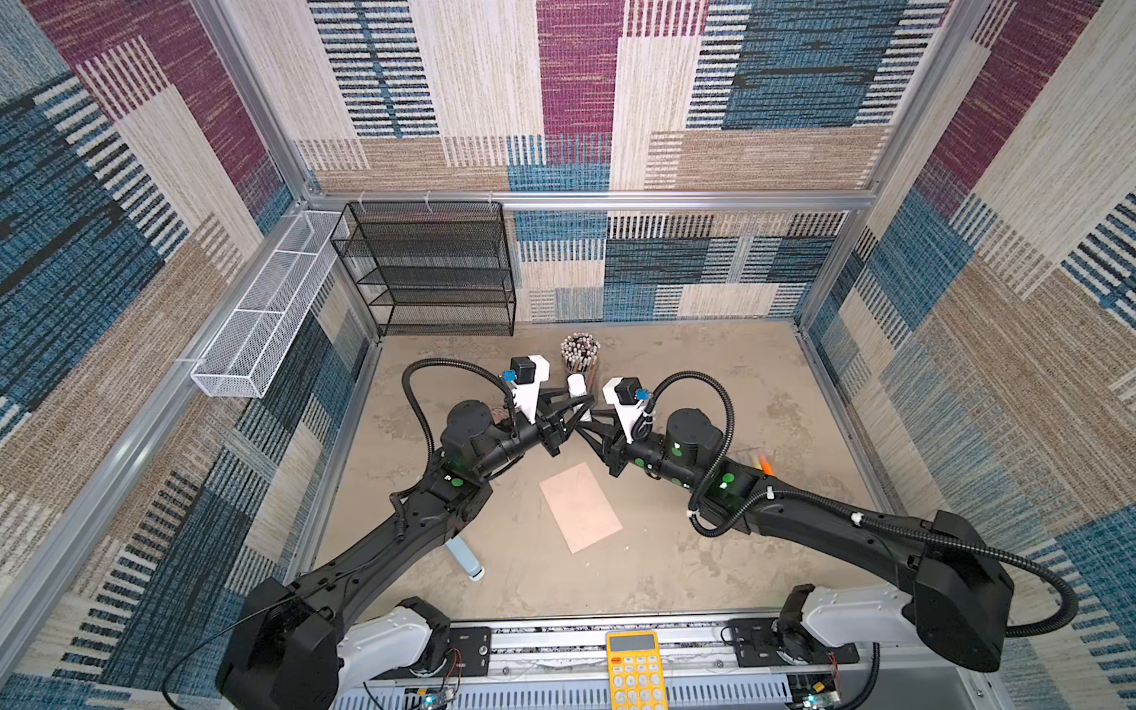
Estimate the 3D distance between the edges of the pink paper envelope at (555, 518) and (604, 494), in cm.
10.9
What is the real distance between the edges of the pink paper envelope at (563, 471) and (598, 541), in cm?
15.8
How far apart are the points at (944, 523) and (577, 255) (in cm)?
86.2
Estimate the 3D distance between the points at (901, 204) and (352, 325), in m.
1.28
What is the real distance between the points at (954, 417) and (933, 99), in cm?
56.6
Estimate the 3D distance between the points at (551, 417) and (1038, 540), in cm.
72.4
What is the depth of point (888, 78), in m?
0.80
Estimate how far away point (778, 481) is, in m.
0.56
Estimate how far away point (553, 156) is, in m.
0.90
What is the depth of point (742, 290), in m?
1.19
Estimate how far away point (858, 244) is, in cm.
102.9
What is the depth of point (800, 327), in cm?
125.3
